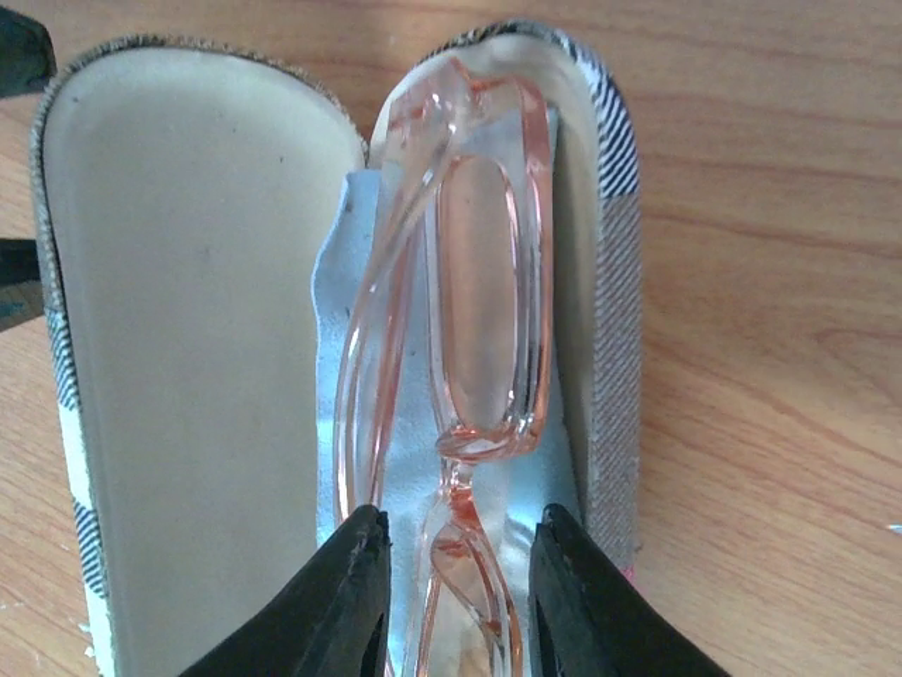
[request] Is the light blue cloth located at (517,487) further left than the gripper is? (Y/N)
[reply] N
